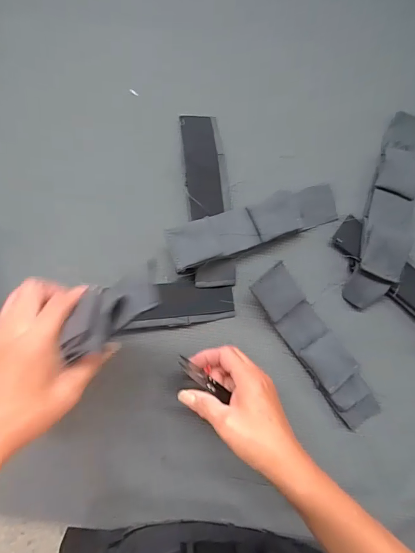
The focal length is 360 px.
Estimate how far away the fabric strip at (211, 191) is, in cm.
40.5
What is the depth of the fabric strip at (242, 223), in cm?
39.1
